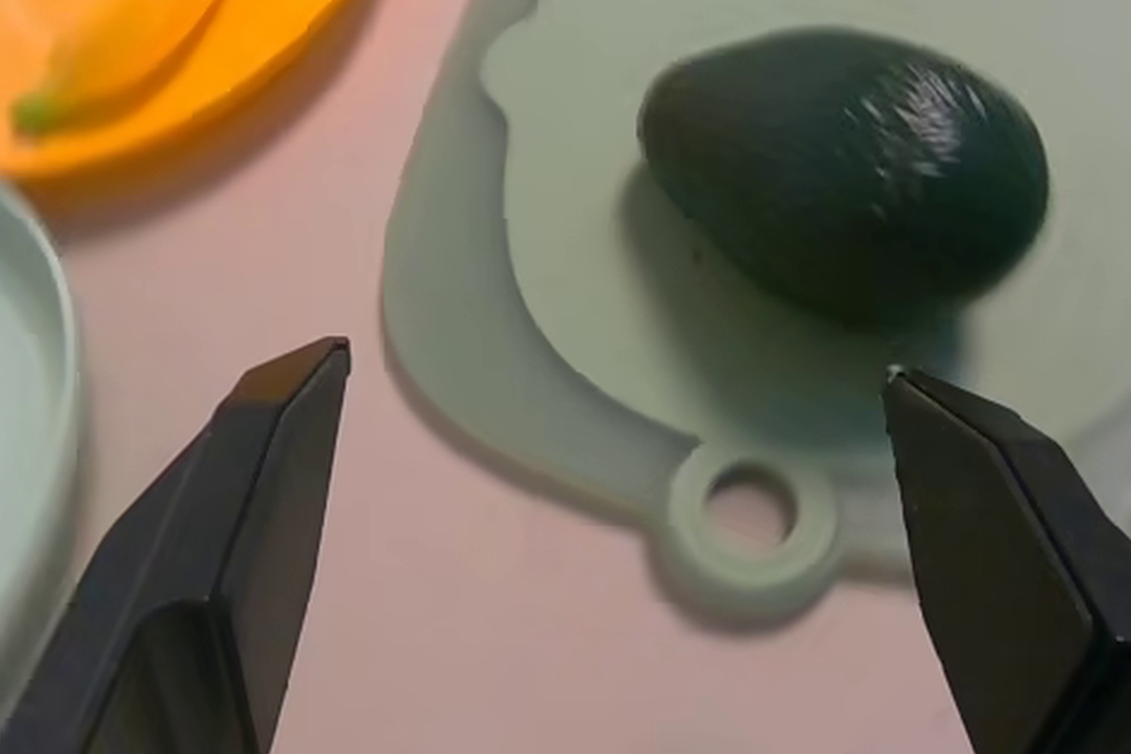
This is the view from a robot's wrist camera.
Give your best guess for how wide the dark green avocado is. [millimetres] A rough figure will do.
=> 51 mm.
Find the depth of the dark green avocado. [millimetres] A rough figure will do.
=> 163 mm.
